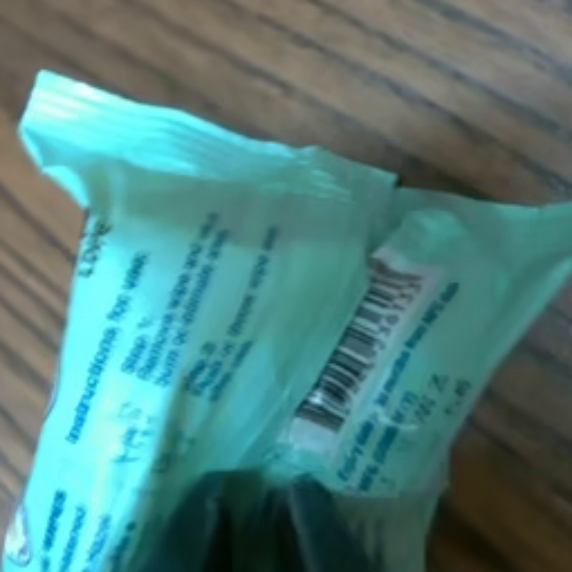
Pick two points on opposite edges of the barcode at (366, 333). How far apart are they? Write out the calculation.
Actual span ≈ 2.3 cm
Edges: (323, 425), (397, 271)
Apparent span = √((397 - 323)² + (425 - 271)²) = 171 px
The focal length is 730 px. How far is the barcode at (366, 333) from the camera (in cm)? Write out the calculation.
Distance = focal length × actual span / apparent span = 730 × 2.3 / 171 = 9.8 cm
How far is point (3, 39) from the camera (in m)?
0.131
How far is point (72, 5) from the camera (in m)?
0.127
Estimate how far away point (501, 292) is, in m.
0.101
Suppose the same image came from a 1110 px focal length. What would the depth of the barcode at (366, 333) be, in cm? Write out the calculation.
Distance = focal length × actual span / apparent span = 1110 × 2.3 / 171 = 14.9 cm
